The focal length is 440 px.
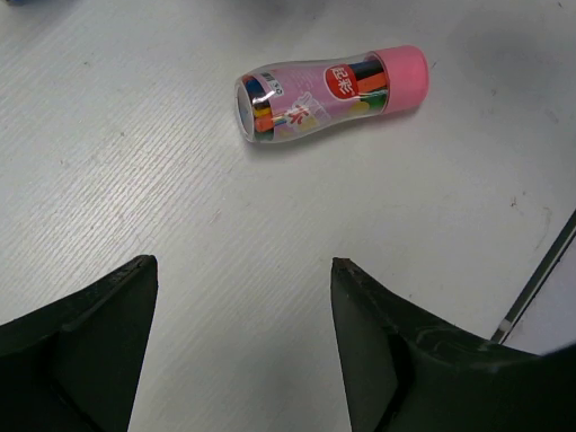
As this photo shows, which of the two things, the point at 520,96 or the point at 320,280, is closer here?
the point at 320,280

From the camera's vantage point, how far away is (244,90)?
271mm

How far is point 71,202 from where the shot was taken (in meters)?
0.276

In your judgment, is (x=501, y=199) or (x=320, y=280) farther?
(x=501, y=199)

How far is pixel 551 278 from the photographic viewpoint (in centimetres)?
34.2

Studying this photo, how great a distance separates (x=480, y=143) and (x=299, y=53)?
0.501 feet

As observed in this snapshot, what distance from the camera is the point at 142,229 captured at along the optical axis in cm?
28.4

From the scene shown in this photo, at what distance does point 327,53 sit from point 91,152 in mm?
180

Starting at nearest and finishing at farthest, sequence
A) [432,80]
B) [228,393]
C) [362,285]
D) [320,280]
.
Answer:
[362,285], [228,393], [320,280], [432,80]

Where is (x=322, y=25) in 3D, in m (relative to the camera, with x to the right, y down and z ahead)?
(0.025, -0.140, 0.327)

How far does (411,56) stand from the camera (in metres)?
0.294

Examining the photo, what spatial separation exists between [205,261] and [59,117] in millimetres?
135

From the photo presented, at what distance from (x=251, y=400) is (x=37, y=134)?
0.731 feet

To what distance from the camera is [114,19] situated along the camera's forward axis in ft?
0.965

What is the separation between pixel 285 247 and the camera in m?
0.303

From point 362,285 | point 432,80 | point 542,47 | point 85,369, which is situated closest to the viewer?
point 85,369

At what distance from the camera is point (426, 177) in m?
0.331

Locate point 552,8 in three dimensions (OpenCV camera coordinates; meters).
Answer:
(0.214, -0.168, 0.371)

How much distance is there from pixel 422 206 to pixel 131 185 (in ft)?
0.672

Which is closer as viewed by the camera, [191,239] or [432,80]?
[191,239]

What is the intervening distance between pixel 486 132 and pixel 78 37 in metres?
0.303

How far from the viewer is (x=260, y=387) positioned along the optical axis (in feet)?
0.949

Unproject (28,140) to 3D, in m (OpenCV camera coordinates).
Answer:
(-0.168, -0.049, 0.274)
